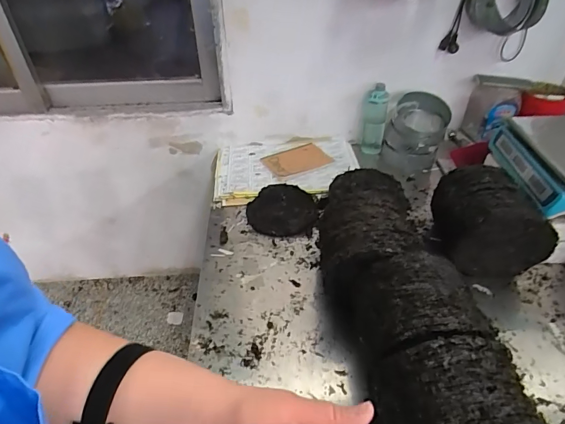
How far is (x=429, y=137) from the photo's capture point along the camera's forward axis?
1187 millimetres

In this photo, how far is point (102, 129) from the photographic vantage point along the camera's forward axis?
126.2 centimetres

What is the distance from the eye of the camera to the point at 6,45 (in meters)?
1.053

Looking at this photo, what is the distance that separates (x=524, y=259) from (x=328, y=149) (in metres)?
0.700

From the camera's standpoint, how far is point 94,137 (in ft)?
4.206

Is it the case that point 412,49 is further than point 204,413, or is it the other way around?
point 412,49

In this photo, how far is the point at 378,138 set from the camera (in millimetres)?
1326

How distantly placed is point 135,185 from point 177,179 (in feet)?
0.524

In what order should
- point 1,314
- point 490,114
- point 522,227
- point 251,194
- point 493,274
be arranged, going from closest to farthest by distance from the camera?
point 1,314
point 522,227
point 493,274
point 251,194
point 490,114

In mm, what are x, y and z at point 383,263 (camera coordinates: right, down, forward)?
(181, 93, 681)

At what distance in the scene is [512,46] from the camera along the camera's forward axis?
1196 mm

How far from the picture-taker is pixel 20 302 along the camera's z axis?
0.847ft

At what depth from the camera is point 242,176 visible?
3.939ft

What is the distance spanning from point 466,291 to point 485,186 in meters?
0.316

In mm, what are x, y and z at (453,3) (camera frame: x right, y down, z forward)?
(489, -598, 1085)

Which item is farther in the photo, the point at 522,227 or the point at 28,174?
the point at 28,174

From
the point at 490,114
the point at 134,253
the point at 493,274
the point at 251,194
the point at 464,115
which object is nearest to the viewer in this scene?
the point at 493,274

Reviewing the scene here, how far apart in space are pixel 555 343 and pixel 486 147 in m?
0.609

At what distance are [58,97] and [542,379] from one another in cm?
149.4

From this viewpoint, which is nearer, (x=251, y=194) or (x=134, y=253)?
(x=251, y=194)

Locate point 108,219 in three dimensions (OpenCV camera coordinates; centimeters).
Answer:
(-67.9, 3.0, 147.8)

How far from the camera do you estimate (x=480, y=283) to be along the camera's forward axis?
34.76 inches

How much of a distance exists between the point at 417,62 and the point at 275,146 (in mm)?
554
